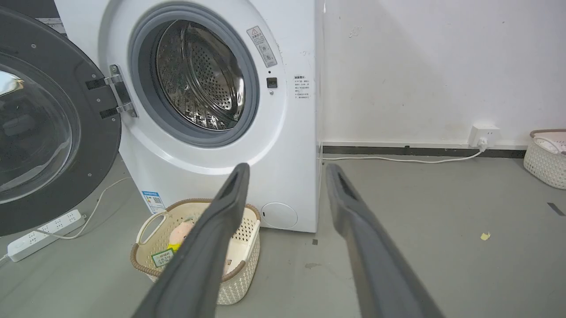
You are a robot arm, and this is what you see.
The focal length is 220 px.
the wall socket depth from viewpoint (centimetres):
89.0
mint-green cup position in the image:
Not found
camera range to the washing machine door located at <48, 133> (centimetres):
46.6
